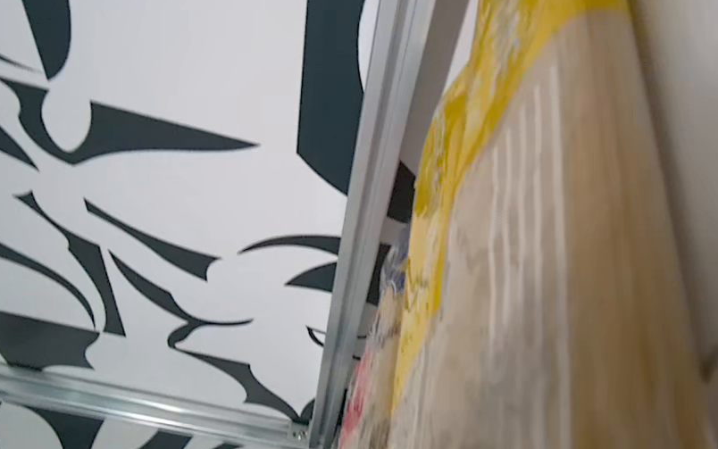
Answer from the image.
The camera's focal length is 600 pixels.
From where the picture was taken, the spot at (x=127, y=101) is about 0.48 m away.
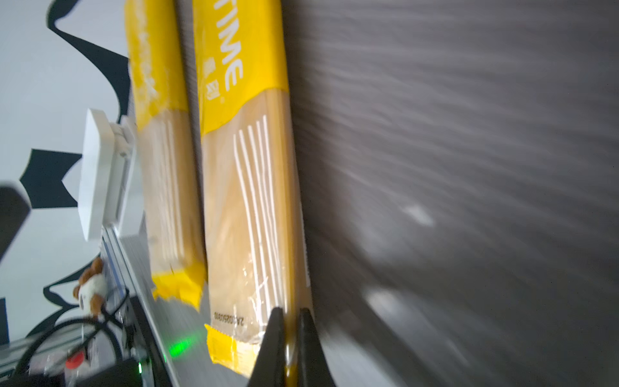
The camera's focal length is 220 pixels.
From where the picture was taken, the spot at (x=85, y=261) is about 0.45 m away.
